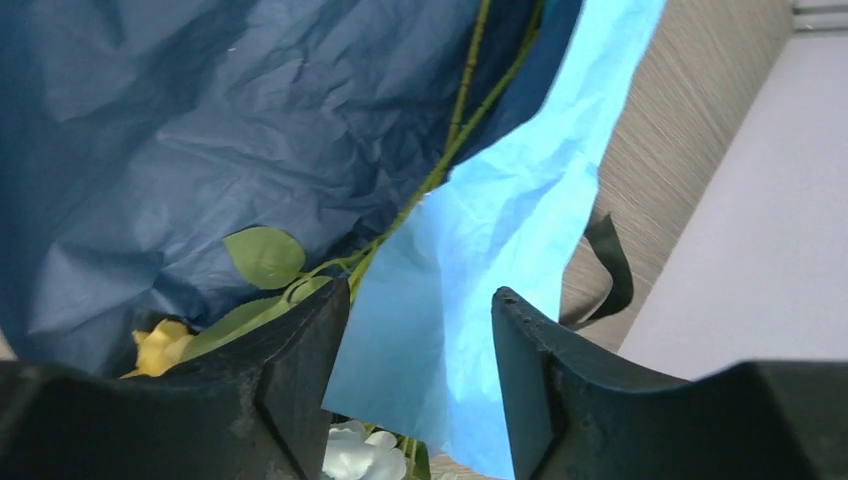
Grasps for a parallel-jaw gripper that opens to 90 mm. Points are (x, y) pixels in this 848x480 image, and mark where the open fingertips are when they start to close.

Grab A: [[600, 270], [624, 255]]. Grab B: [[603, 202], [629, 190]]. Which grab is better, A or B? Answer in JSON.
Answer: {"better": "A", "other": "misses"}

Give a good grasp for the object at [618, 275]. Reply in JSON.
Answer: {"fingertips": [[593, 273], [626, 240]]}

